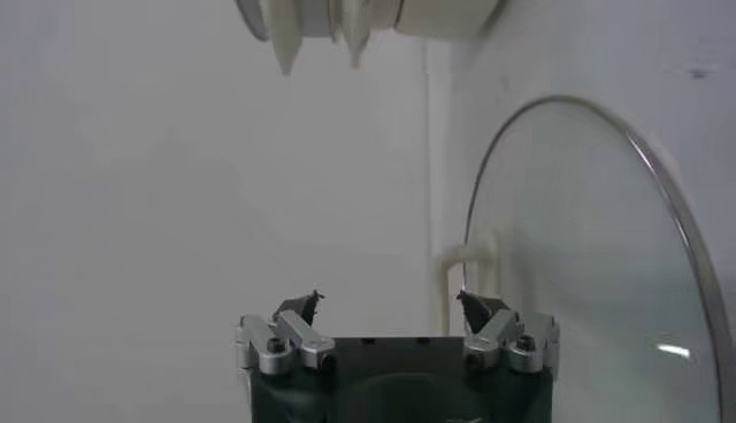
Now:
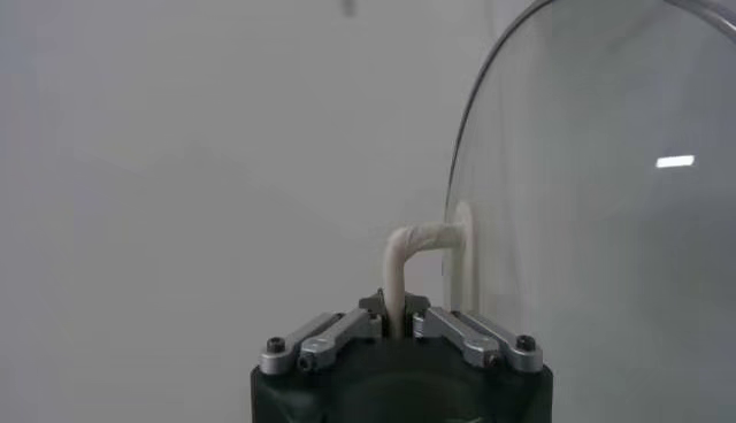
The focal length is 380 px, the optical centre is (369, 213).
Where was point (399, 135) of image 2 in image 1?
[331, 170]
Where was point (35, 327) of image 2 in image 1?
out of view
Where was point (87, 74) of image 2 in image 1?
[39, 86]
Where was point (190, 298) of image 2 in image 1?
[115, 308]
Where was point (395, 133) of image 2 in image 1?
[327, 169]
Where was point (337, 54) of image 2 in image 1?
[282, 95]
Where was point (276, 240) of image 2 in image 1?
[208, 257]
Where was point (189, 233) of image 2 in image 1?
[122, 245]
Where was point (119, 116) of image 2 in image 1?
[65, 128]
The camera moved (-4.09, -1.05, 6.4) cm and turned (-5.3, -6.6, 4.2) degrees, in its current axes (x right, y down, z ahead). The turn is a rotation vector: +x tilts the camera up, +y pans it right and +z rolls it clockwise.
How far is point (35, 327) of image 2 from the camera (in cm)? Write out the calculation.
Same point in image 1: out of view, so can't triangulate
Depth ≈ 56.3 cm
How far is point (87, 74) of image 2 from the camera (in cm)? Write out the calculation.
Same point in image 1: (39, 86)
Lens distortion: small
Without the rotation = (39, 86) rotated by (5.3, 6.6, -4.2) degrees = (92, 81)
Disparity in y = 81 - 74 = 7 px, too small to triangulate
Depth ≈ 55.7 cm
